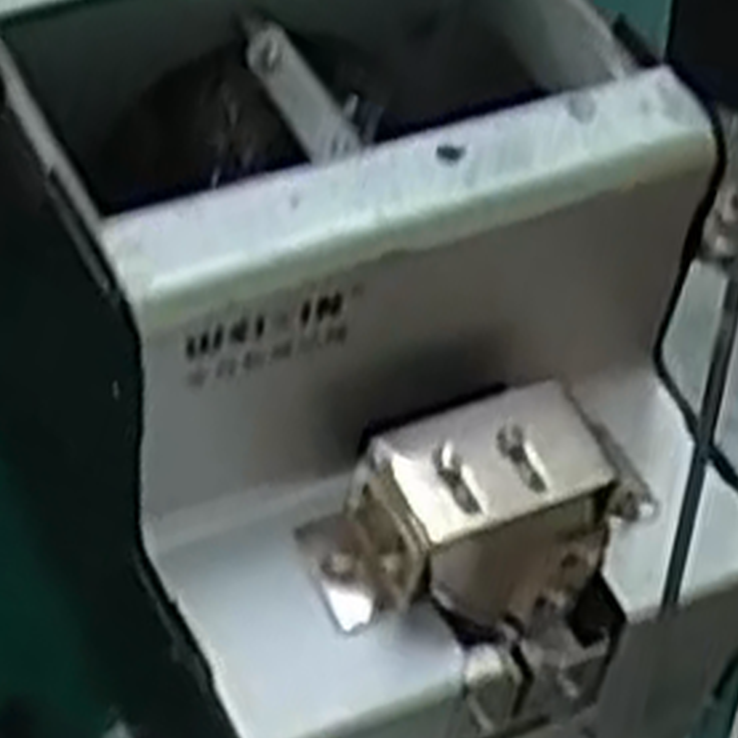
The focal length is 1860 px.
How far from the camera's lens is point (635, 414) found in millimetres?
407

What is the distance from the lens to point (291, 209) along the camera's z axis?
341mm

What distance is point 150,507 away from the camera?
1.192 ft

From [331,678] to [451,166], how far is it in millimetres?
101

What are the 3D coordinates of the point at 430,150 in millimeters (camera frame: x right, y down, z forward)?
(11, -41, 358)

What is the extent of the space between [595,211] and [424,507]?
0.219 feet

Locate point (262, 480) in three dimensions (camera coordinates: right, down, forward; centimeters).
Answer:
(-2.2, 2.3, 37.8)

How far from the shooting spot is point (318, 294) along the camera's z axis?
343mm

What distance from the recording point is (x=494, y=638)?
37.4 cm

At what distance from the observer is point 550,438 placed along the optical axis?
372mm

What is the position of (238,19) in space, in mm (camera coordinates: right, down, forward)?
(-29, -76, 410)

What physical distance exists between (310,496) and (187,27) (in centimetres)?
11.0

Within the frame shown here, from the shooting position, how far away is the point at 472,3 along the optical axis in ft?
1.394

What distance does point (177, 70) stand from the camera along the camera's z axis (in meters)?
0.419

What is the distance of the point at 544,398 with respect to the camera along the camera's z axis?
1.245 feet

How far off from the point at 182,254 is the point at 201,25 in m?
0.098

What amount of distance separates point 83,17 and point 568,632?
0.167 m
